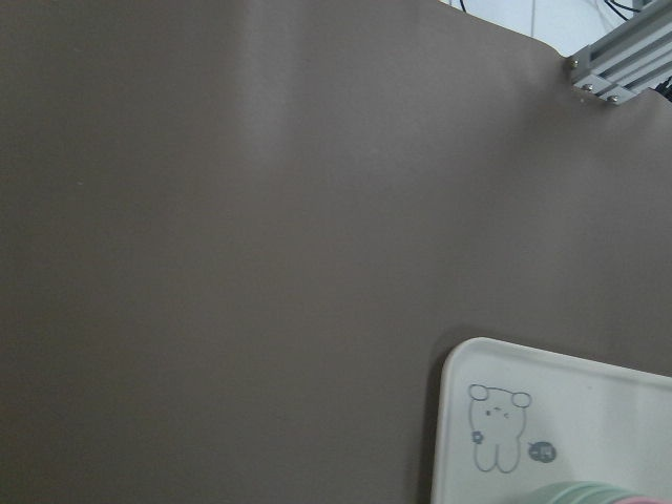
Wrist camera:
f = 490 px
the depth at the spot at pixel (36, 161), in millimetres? Looks like 299mm.
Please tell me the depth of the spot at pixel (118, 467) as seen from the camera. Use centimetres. About 28.8cm.
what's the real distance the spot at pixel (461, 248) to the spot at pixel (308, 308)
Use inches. Close to 5.5in.
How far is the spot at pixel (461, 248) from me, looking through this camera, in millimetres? Roughly 399mm.
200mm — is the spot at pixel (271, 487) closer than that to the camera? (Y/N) N
